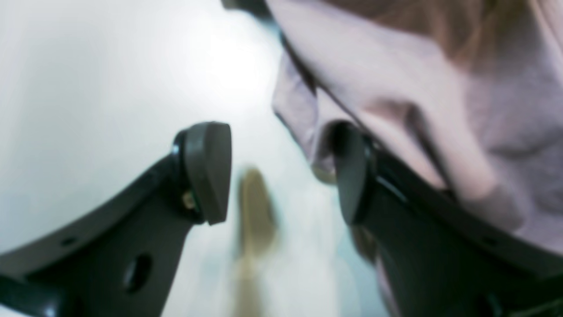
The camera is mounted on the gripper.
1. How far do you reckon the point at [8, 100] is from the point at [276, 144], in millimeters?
Around 159 mm.
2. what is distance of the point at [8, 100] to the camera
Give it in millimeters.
Around 137 mm.
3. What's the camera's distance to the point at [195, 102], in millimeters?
Around 132 mm.
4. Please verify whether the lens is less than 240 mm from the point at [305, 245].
Yes.
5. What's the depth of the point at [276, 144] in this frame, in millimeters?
Around 128 mm.
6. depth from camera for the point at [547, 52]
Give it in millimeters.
Around 115 mm.
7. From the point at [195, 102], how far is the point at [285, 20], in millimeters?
Around 65 mm.
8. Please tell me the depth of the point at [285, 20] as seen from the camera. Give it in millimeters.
Around 126 mm.
